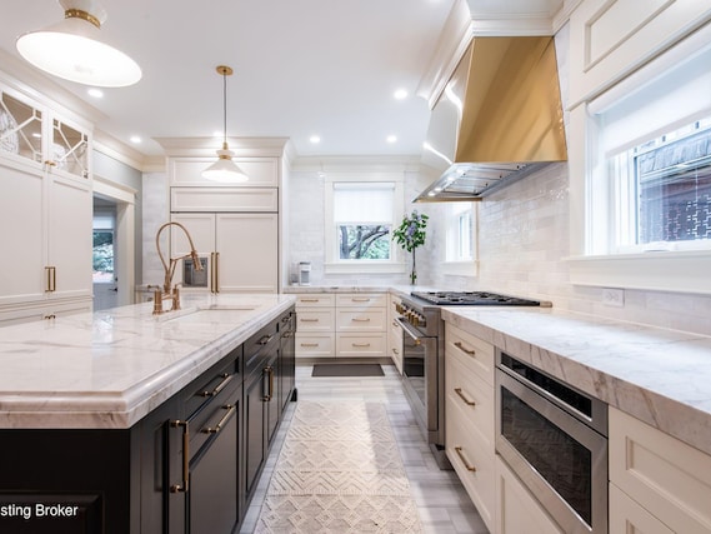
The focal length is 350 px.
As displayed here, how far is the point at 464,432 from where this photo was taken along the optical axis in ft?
5.86

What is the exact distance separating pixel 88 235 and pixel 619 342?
13.2ft

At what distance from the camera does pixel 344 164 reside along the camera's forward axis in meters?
4.84

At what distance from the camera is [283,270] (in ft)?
13.9

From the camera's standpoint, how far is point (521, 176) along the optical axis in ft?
7.85

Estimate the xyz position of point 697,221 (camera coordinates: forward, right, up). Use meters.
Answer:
(1.36, 1.26, 0.17)

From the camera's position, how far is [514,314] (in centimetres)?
181

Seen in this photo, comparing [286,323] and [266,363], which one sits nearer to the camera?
[266,363]

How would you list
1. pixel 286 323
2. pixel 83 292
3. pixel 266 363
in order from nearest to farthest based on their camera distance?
pixel 266 363
pixel 286 323
pixel 83 292

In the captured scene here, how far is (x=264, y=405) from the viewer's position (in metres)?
1.84

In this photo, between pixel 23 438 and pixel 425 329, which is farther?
pixel 425 329

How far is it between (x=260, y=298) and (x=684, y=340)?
7.85 feet

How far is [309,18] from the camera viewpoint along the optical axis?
2.22m

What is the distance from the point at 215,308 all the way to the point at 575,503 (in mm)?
2000

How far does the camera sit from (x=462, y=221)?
388cm

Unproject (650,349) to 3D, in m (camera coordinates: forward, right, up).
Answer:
(1.06, 0.85, -0.24)

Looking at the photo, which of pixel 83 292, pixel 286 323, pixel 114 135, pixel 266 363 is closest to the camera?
pixel 266 363

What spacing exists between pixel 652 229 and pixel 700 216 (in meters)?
0.22

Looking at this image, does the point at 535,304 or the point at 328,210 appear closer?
the point at 535,304

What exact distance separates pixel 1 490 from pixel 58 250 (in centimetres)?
302

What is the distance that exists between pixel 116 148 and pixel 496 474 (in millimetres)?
5052

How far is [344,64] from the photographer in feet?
8.92

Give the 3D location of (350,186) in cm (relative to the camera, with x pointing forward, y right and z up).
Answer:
(491, -8, 111)
